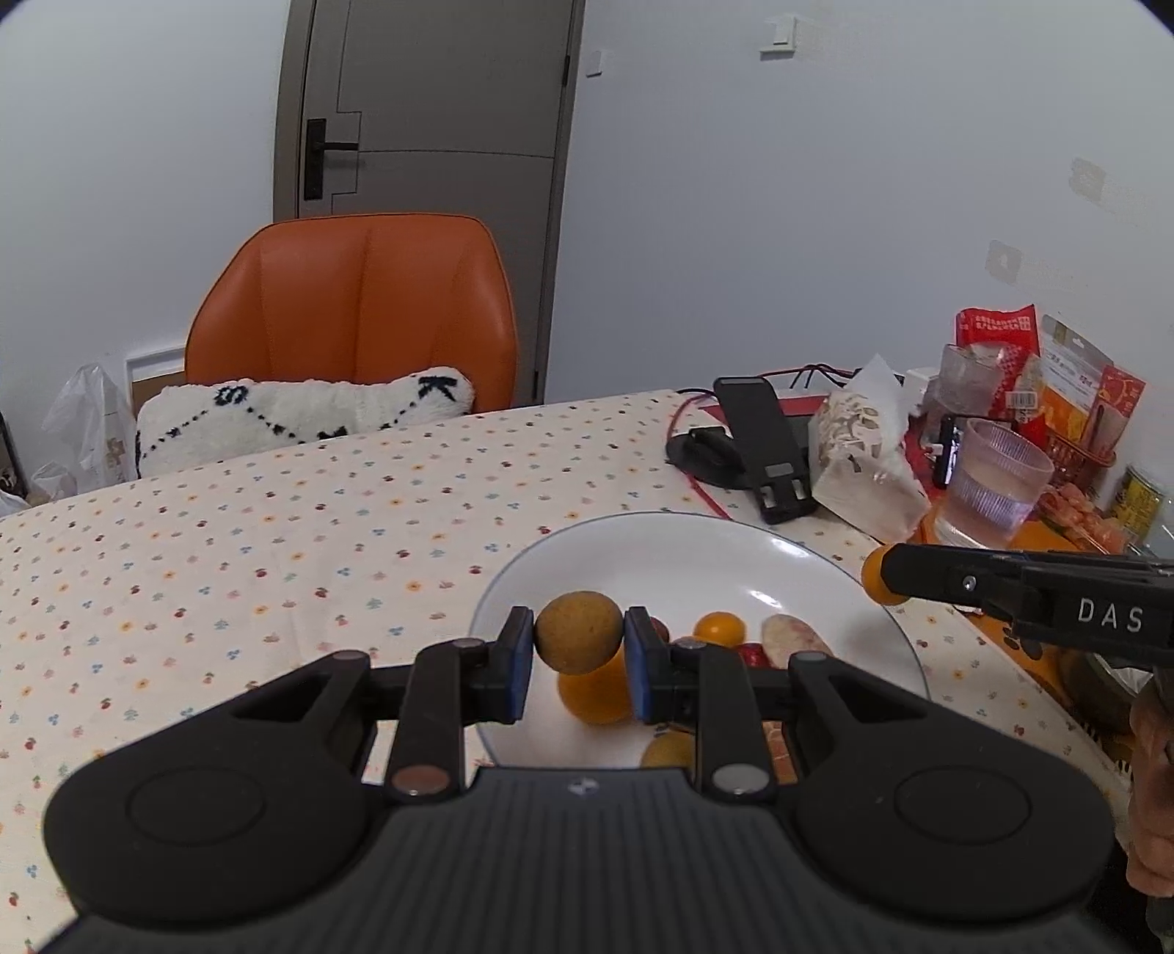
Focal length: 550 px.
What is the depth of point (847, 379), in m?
0.645
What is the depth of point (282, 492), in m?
0.348
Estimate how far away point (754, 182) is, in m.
0.952
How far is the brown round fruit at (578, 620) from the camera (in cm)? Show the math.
True size ≈ 2.3 cm
Edge pixels: (578, 591), (578, 674)
Size in the image = 674 - 591 = 83 px
Depth = focal length * true size / size in the image = 550 * 2.3 / 83 = 15.2 cm
